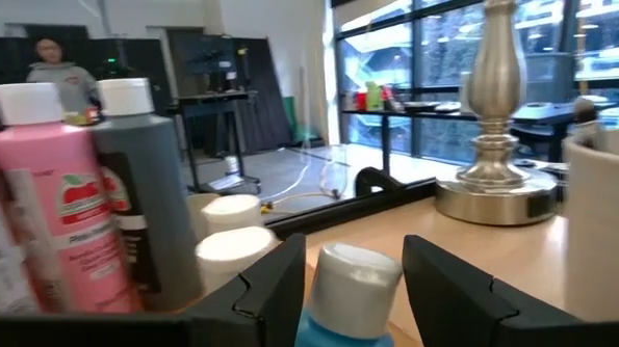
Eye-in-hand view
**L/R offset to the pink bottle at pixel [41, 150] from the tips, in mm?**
left by 167 mm

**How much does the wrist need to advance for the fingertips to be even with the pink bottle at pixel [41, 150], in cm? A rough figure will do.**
around 8 cm

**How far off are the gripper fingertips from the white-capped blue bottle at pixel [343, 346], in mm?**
around 29 mm

